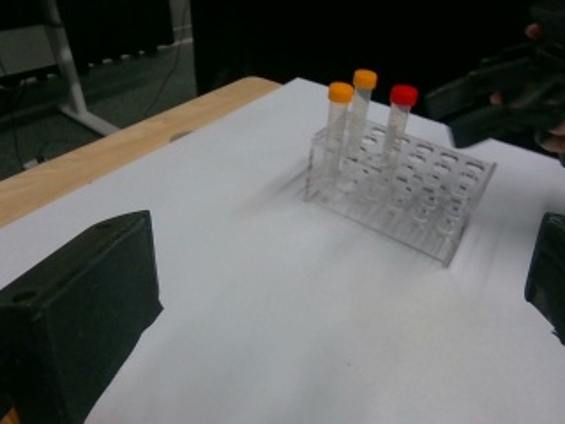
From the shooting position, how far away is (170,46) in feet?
8.436

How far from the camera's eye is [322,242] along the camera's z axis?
1.146ft

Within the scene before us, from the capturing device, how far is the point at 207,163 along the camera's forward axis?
1.437ft

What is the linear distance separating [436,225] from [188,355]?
8.87 inches

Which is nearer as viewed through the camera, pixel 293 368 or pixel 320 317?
pixel 293 368

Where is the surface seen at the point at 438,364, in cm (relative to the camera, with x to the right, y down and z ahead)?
(10.9, 10.7, 26.0)

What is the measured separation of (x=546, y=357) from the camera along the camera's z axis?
0.268 meters

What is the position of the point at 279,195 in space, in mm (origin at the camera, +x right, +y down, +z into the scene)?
(-2, -17, 402)

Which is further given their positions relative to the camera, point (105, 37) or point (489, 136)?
point (105, 37)

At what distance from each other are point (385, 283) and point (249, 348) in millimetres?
125

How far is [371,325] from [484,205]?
0.221 m

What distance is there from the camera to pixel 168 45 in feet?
8.330

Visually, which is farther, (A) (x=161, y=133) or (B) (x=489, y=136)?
(A) (x=161, y=133)

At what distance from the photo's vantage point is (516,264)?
0.341m

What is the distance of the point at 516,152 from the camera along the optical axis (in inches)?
19.89

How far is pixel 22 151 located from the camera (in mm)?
1547

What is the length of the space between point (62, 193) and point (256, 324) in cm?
26.8
